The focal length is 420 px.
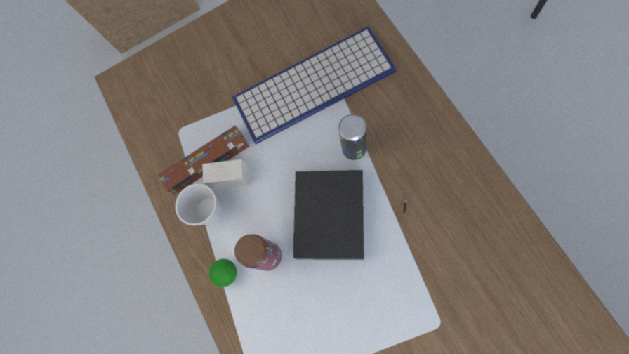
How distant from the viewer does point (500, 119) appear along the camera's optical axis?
1735 mm

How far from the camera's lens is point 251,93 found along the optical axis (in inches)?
38.38

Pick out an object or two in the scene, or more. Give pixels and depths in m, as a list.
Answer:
- box [201, 156]: 0.919 m
- can [353, 136]: 0.792 m
- keyboard [313, 84]: 0.962 m
- ball [222, 272]: 0.836 m

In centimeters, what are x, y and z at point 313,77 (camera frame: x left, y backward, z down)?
(0.2, -96.3, -22.6)

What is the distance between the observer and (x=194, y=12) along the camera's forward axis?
2045 millimetres

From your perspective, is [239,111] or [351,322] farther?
[239,111]

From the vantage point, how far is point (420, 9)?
1907mm

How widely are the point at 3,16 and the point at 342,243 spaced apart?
2.346 metres

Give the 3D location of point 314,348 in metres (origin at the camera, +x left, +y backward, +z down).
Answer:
(0.001, -0.832, 0.337)

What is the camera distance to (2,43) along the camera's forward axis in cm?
214.4

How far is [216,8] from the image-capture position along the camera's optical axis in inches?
41.89

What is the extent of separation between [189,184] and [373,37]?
53.5cm

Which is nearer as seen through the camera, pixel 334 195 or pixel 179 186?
pixel 334 195

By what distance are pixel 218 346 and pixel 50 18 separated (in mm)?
2072

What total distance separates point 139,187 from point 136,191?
0.022 m

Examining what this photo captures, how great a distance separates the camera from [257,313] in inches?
33.93

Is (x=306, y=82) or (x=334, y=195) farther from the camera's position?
(x=306, y=82)

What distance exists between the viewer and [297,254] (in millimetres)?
840
